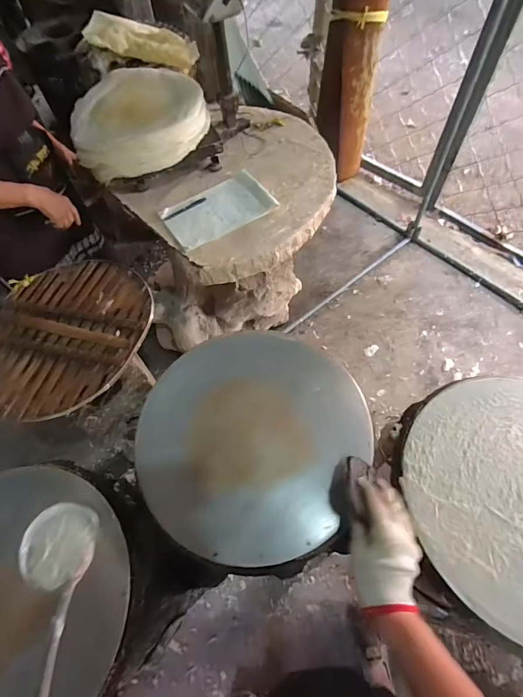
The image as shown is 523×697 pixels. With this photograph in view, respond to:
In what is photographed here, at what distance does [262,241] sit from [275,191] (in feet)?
0.683

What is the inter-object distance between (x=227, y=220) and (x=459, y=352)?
1.165m

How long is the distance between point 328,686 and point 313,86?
9.599 ft

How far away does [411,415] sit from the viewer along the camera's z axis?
25.47 inches

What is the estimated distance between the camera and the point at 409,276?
1.812m

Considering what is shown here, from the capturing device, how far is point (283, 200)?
106.1 cm

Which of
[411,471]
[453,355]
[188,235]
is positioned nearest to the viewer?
[411,471]

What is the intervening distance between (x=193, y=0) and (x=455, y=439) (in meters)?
1.157

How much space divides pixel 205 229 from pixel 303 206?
28.0 cm

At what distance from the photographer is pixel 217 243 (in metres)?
0.988

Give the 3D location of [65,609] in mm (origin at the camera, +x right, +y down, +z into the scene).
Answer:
(-214, 285, 404)

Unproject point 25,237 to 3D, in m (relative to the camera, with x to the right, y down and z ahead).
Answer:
(-0.689, -0.323, 1.081)

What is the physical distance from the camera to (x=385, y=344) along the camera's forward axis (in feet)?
5.386

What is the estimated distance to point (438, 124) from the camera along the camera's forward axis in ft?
6.999

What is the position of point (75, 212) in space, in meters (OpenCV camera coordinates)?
(-0.519, -0.379, 1.034)

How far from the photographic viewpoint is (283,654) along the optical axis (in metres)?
1.130

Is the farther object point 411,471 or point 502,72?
point 502,72

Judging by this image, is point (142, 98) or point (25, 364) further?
point (142, 98)

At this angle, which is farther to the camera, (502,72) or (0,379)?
(502,72)

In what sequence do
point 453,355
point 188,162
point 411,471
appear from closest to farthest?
point 411,471 → point 188,162 → point 453,355

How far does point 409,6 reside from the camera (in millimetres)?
1843

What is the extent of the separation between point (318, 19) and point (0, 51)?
190.9cm

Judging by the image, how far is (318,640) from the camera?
113.3 cm
